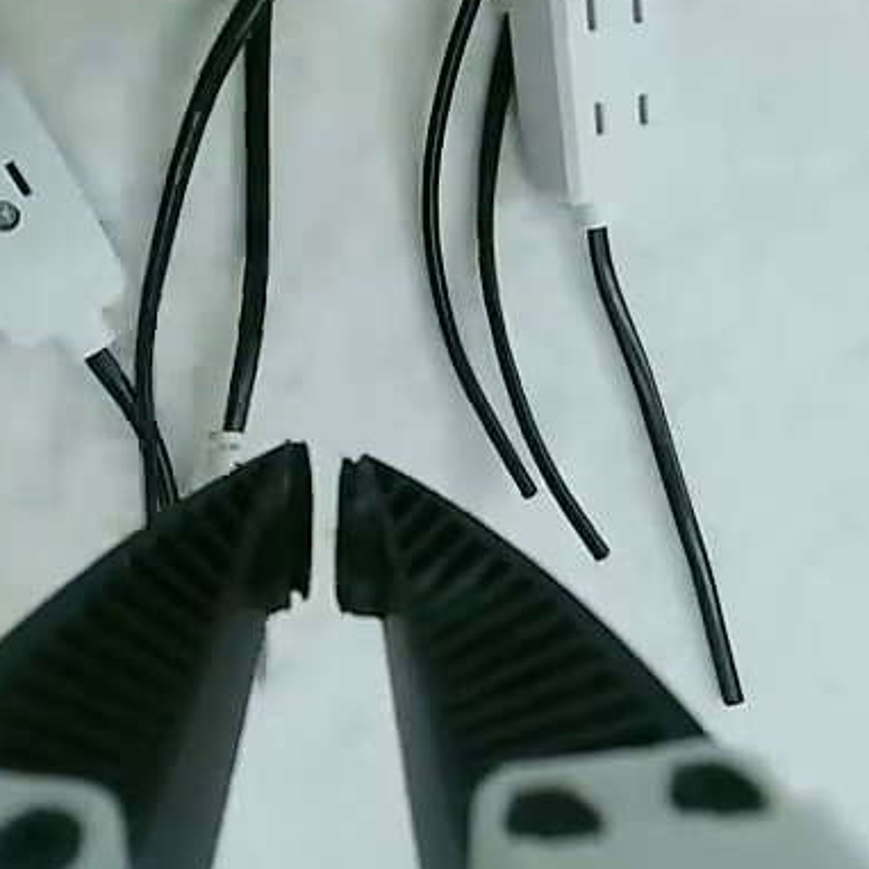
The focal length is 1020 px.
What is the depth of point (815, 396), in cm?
26.1
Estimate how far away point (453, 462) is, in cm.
23.9
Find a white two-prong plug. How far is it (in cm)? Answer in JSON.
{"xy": [590, 44], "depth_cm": 21.1}
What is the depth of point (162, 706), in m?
0.087
